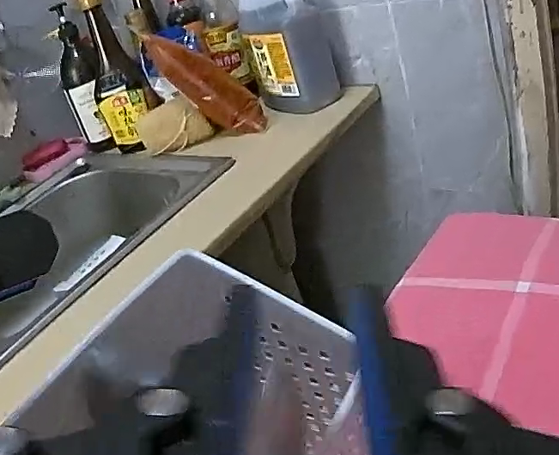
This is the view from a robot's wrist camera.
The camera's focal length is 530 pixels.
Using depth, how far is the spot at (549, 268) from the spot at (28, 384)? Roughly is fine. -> 16 in
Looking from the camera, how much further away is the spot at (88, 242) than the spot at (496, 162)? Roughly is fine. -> 5 in
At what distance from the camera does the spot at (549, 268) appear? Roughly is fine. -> 13 in
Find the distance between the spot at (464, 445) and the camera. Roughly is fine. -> 3 in
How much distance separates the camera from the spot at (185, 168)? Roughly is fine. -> 27 in
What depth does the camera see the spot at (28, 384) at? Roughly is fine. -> 16 in
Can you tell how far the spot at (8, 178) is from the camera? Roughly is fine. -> 33 in
